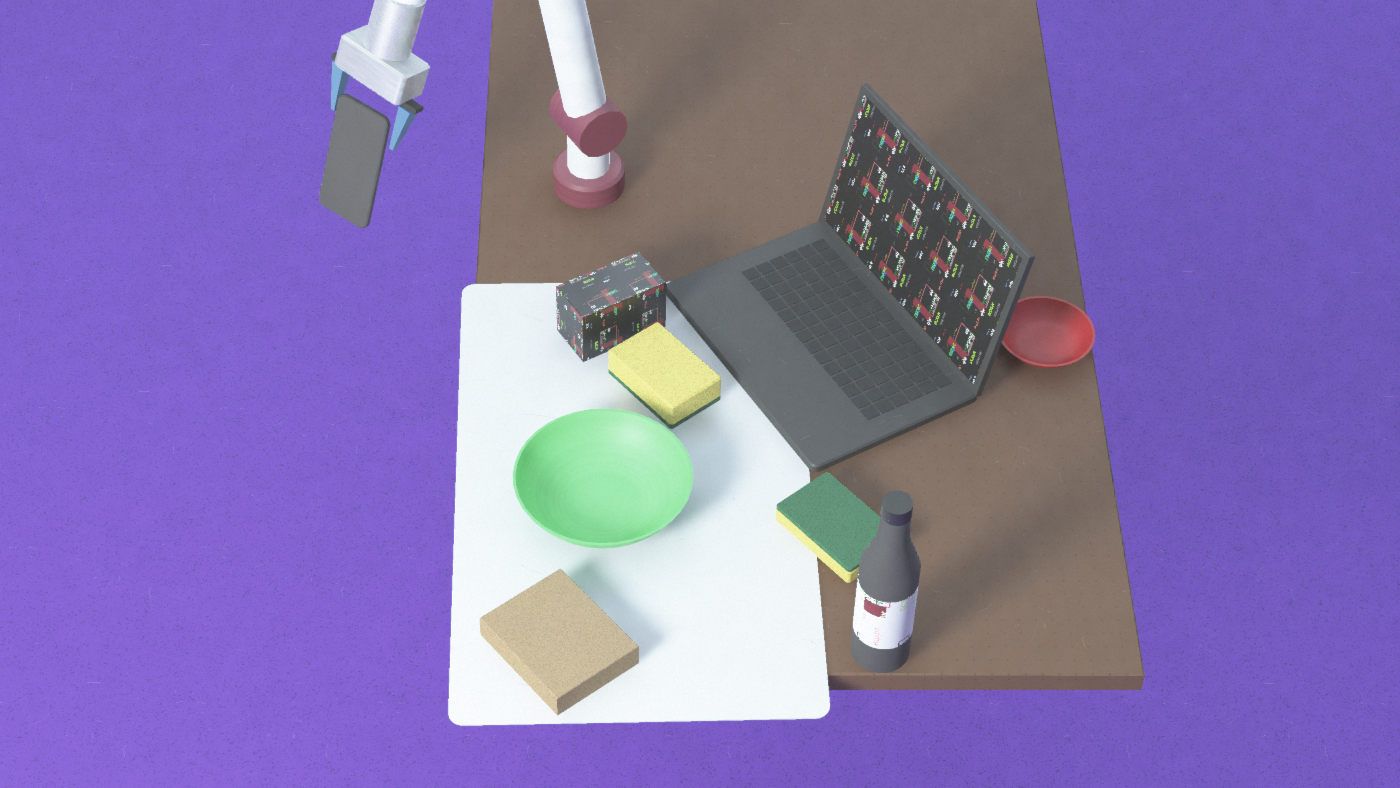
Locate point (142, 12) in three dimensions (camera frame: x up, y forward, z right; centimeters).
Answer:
(67.2, 458.3, -98.1)

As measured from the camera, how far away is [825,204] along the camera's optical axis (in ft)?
9.94

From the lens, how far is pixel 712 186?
3.10 meters

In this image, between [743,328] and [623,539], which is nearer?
[623,539]

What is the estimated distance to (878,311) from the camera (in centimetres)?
294.9

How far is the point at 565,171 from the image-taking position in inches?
120.62

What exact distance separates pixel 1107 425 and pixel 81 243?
1657 mm

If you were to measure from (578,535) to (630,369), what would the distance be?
0.722 feet

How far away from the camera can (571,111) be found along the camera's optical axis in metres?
2.98

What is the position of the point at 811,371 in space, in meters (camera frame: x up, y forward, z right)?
(0.025, 2.884, 0.124)

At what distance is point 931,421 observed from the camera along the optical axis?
112.42 inches

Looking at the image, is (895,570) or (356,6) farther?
(356,6)

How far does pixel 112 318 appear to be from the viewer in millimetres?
4076

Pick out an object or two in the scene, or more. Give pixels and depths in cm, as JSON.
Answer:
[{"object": "box", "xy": [610, 305], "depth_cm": 286.3}, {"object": "sponge", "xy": [664, 375], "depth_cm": 284.1}]

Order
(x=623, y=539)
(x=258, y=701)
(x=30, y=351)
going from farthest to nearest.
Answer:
(x=30, y=351) → (x=258, y=701) → (x=623, y=539)

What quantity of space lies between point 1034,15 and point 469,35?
4.885 feet

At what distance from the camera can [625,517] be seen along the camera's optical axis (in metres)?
2.75

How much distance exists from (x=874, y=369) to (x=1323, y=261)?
1.58m
